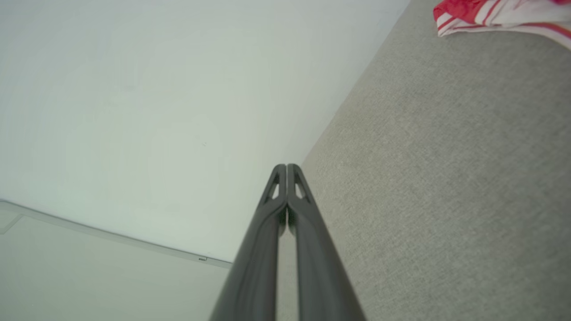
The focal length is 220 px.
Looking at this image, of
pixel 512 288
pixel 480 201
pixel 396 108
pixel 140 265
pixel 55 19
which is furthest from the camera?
pixel 140 265

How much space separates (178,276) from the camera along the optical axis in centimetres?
100.2

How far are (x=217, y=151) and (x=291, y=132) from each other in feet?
0.843

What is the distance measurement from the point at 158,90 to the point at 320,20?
1.553ft

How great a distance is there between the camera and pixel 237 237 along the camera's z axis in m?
0.973

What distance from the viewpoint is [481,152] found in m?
0.150

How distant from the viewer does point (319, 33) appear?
1.735 feet

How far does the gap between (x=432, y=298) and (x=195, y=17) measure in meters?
0.651

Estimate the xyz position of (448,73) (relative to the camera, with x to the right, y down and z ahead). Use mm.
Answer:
(154, -79, 198)

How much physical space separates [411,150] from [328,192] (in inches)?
5.29

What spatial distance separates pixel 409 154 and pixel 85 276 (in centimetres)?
114.1

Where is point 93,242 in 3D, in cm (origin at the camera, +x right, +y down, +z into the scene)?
(-78.3, 35.0, 86.3)

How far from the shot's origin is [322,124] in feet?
2.162

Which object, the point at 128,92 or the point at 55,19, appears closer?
the point at 55,19

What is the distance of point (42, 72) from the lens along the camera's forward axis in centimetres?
55.1

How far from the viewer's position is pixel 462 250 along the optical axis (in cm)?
14.0

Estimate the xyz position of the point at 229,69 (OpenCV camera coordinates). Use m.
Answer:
(-0.146, -0.236, 0.579)

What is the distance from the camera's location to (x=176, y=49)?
1.813 ft

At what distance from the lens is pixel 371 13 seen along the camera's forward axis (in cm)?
50.2

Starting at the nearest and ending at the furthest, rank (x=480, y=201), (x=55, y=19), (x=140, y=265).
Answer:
(x=480, y=201) → (x=55, y=19) → (x=140, y=265)

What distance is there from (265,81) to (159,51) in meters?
0.285

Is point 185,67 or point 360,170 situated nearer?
point 360,170

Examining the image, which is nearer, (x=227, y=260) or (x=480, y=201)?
(x=480, y=201)
